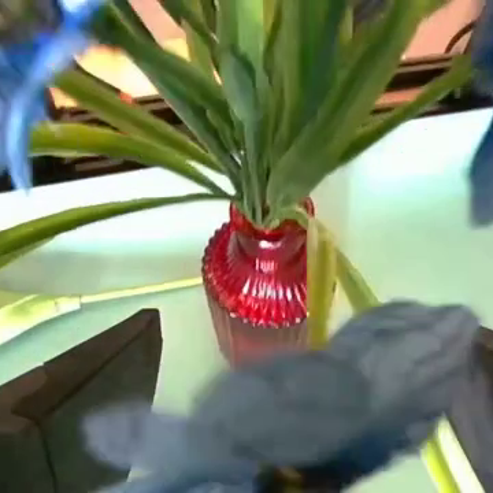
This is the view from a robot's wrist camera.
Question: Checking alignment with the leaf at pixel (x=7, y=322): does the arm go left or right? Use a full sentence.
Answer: Relative to the end effector, the leaf at pixel (x=7, y=322) falls on the left.

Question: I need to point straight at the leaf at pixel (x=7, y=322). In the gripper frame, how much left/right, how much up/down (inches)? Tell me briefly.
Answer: Go 5.9 in left and 2.6 in down.

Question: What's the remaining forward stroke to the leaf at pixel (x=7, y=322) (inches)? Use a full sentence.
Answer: Counting only the direction the gripper points, the leaf at pixel (x=7, y=322) is ahead of the jaw tips by 4.8 in.

